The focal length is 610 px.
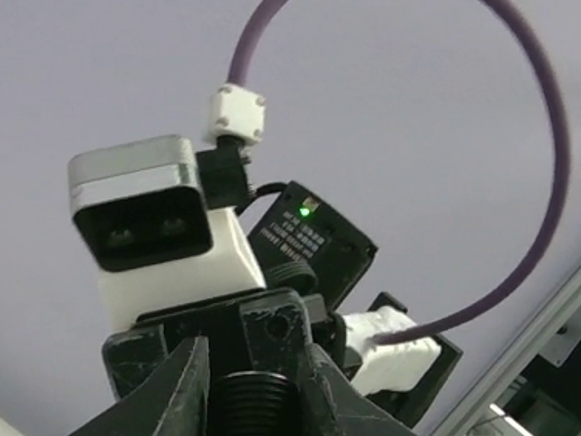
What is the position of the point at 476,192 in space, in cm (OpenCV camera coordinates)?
(24.3, -3.2, 81.8)

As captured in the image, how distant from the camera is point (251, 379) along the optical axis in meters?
0.127

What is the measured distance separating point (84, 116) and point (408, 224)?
0.445 m

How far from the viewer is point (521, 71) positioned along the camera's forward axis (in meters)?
0.814

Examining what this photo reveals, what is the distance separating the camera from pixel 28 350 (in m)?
0.776

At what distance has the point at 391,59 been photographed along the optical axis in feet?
2.635

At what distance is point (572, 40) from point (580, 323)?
15.83 inches

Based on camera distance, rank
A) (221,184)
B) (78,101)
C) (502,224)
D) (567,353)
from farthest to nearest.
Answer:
1. (567,353)
2. (502,224)
3. (78,101)
4. (221,184)

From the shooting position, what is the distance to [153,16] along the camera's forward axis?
77.8 cm

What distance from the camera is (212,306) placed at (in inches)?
8.20

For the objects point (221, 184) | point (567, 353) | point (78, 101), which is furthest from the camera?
point (567, 353)

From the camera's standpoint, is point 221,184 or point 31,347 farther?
point 31,347

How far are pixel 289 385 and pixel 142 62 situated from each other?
0.716 meters

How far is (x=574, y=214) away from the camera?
0.829 meters

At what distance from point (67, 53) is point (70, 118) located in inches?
3.18

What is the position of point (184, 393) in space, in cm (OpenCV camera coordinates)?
(-1.9, 3.1, 10.4)

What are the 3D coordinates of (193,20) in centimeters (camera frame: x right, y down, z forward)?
(-12.3, -24.7, 78.3)

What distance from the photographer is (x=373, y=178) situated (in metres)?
0.808

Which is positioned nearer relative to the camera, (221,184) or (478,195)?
(221,184)

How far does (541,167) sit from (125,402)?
81.2cm

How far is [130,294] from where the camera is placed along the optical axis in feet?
0.693

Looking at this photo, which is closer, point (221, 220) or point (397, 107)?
point (221, 220)

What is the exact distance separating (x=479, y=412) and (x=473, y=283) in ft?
0.579
